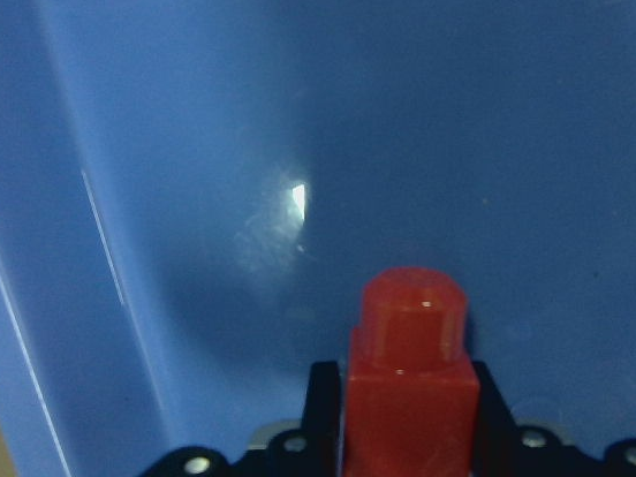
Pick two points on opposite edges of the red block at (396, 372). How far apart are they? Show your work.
Physical size: about 3.0 cm
Edge pixels: (349, 372), (474, 372)
Apparent size = 474 - 349 = 125 px
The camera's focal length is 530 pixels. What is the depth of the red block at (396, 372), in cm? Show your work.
Distance = focal length * physical size / apparent size = 530 * 3.0 / 125 = 12.7 cm
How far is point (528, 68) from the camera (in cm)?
14.3
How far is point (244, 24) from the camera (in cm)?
14.0
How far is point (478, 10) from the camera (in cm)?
14.0
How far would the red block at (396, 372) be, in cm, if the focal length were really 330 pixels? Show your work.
Distance = focal length * physical size / apparent size = 330 * 3.0 / 125 = 7.9 cm
